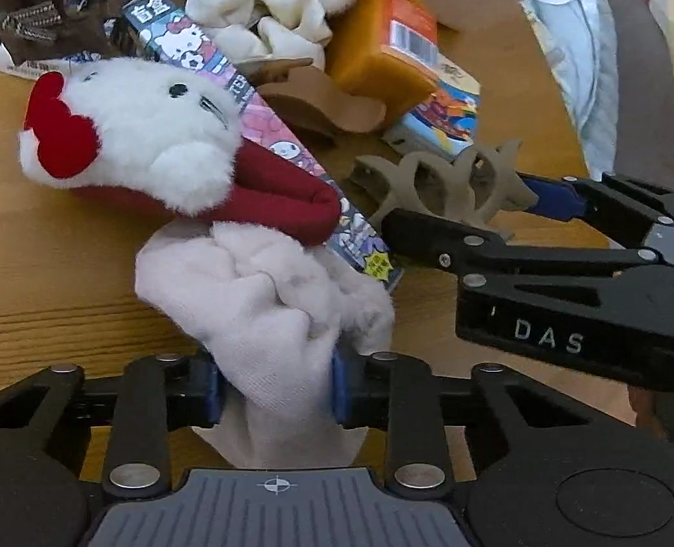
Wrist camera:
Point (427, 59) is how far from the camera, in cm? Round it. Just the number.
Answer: 20
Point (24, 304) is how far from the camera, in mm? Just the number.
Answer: 147
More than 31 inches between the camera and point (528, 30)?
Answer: No.
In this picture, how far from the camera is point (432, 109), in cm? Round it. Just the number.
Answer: 23
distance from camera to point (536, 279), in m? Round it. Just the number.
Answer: 0.14
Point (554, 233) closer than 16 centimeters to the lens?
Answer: No.
